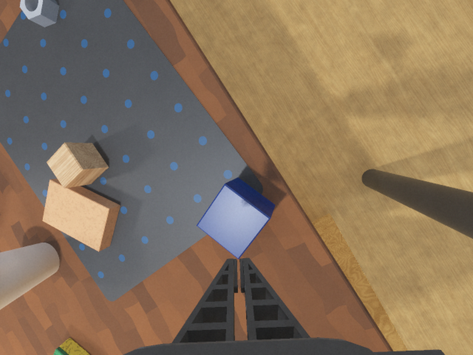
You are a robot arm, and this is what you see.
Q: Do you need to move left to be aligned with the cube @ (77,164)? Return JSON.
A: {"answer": true}
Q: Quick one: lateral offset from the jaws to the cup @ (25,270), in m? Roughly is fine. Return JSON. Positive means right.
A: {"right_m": -0.30}
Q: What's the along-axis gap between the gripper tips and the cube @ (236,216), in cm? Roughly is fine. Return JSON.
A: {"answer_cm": 8}
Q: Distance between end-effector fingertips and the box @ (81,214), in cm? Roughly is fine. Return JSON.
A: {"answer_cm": 29}
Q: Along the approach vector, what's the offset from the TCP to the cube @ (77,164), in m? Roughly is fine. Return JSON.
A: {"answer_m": 0.16}
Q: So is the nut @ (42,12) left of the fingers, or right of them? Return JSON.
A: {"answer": "left"}
